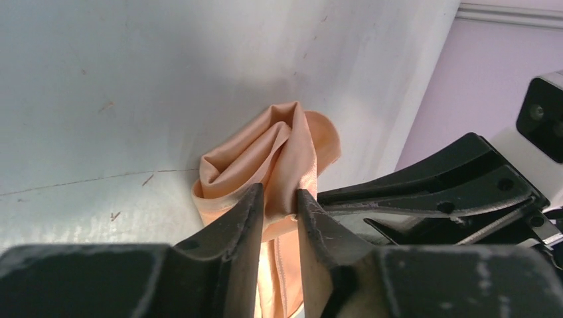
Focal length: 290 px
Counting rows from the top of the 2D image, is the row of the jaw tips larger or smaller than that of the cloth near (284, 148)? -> Larger.
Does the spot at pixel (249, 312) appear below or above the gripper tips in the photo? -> Below.
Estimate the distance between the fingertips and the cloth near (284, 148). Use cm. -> 3 centimeters.
